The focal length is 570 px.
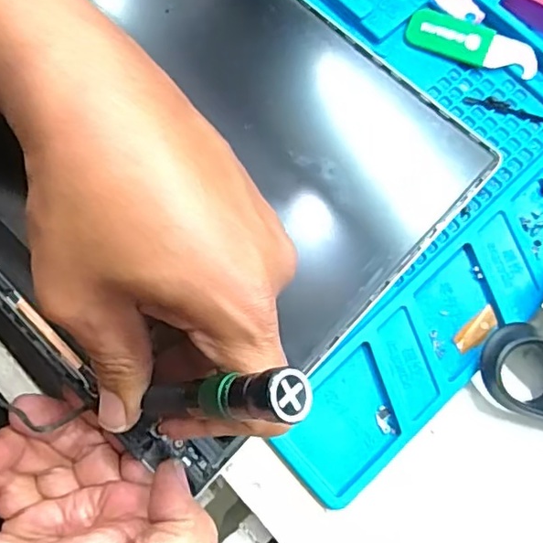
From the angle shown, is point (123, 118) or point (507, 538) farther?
point (507, 538)

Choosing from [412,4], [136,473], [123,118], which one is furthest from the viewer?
[412,4]

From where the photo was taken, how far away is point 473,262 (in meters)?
0.288

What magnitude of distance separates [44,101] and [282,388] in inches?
4.36

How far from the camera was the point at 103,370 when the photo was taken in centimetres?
21.2

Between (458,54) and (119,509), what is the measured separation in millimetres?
282

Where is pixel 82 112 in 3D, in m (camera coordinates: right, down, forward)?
(-0.058, -0.048, 0.169)

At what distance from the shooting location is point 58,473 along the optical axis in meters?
0.257

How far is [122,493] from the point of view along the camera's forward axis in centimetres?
24.6

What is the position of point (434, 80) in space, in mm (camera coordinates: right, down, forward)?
(88, -104, 312)

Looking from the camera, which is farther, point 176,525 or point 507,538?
point 507,538

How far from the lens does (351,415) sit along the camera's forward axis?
0.271 m

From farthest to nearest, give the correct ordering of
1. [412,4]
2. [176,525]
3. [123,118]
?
[412,4], [176,525], [123,118]

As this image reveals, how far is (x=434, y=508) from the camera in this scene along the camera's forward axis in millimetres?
266

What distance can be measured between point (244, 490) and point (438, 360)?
0.354ft

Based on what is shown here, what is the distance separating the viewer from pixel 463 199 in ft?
0.956

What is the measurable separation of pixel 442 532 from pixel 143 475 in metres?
0.135

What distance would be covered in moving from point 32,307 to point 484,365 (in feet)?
0.707

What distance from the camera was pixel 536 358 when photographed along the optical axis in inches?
11.07

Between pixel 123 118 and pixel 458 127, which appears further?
pixel 458 127

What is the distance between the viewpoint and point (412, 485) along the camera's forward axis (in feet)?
0.880

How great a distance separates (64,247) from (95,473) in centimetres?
12.7

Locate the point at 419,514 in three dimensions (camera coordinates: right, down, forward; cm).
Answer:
(6.5, 10.8, 26.6)
